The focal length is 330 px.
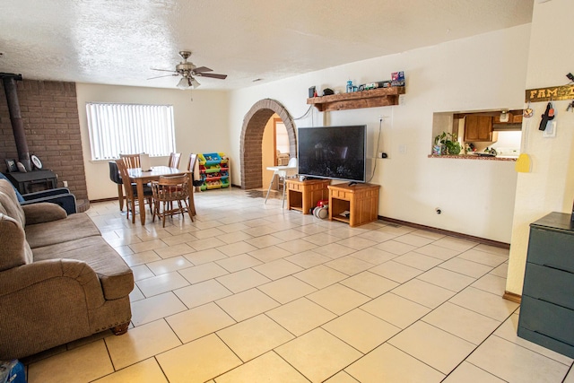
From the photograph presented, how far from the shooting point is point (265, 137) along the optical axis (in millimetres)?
7898

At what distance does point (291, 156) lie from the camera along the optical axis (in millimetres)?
6168

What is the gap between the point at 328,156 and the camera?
5.09m

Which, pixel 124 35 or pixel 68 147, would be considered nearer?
pixel 124 35

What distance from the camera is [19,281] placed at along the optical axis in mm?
1811

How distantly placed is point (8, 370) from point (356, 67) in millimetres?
4818

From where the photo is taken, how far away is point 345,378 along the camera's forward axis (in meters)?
1.77

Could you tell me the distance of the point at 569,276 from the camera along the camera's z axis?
1.92m

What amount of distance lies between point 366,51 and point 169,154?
500cm

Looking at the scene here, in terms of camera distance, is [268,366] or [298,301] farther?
[298,301]

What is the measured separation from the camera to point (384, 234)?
4.23 meters

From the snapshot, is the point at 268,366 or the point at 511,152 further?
the point at 511,152

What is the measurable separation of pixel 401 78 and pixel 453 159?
1.24m

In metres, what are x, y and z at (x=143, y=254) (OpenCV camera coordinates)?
(-1.59, 0.70, 3.64)

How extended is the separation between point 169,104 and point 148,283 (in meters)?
5.36

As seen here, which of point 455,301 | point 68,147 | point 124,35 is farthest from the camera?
point 68,147

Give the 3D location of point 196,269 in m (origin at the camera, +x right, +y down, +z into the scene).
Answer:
(-0.88, 0.76, 3.21)

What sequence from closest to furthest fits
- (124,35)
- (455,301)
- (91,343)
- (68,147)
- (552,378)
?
(552,378) → (91,343) → (455,301) → (124,35) → (68,147)

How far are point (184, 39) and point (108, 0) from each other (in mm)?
1101

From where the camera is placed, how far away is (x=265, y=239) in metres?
4.09

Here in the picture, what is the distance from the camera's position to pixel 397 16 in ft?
9.82

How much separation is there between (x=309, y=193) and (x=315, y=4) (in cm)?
310

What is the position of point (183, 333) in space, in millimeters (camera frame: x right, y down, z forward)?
(-691, 946, 2193)
